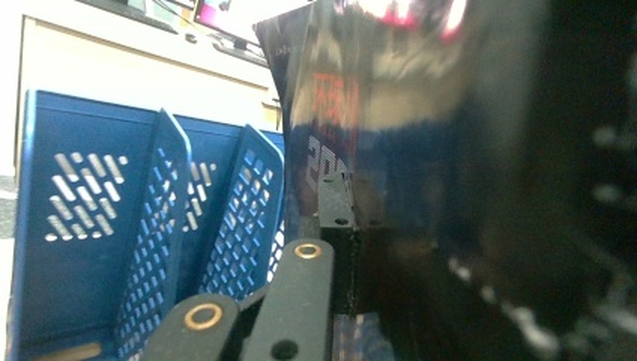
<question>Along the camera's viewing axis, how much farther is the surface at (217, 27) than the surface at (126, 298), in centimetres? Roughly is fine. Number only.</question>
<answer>141</answer>
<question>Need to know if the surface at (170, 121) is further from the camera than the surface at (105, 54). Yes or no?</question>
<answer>no</answer>
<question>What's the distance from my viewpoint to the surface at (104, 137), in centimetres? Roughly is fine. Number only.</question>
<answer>26</answer>
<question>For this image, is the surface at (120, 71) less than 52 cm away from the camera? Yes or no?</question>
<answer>no</answer>
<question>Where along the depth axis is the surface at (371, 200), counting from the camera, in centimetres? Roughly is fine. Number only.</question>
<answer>8</answer>
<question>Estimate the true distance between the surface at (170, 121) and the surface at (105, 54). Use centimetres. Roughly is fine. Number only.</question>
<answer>125</answer>
